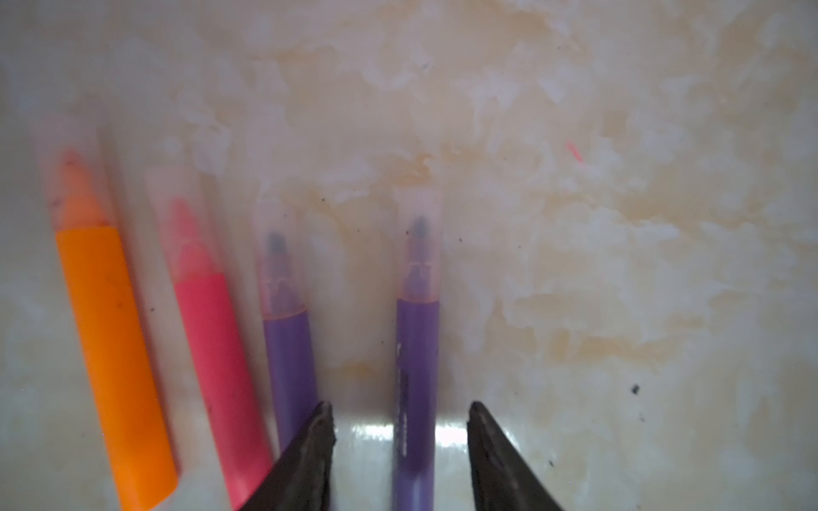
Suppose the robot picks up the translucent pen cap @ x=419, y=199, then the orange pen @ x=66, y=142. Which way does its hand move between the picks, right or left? left
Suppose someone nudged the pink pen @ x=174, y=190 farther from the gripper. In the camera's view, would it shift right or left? left
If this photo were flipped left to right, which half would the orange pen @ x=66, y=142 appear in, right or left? right
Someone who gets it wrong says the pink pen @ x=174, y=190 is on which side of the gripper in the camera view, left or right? right
